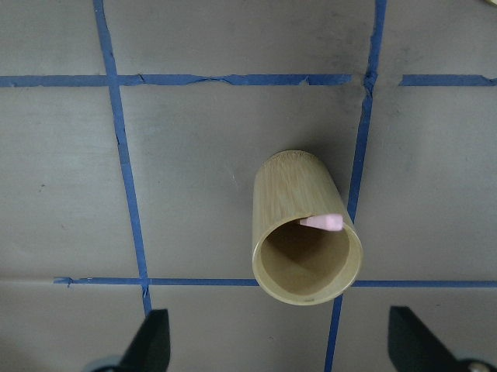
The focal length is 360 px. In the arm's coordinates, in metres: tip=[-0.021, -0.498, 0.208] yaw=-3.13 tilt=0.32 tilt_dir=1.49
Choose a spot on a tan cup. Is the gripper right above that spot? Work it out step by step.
Tan cup: pixel (304, 265)
Going straight down, the gripper lands at: (270, 187)
Error right in the image ≈ 0.030 m
Error up in the image ≈ -0.072 m
Image right, in the arm's axes = (cos(yaw), sin(yaw)) = (cos(-3.13), sin(-3.13)) = (-1.000, -0.012)
Image up, in the arm's axes = (-sin(yaw), cos(yaw)) = (0.012, -1.000)
Move = error right × image right + error up × image up = 0.030 × (-1.000, -0.012) + (-0.072) × (0.012, -1.000) = (-0.031, 0.072) m
Target = tip + move = (-0.021, -0.498) + (-0.031, 0.072) = (-0.052, -0.426) m
Distance to move = √((-0.031)² + 0.072²) = 0.078 m
Lined up (within 0.02 m)? 0.078 ≥ 0.02, so no
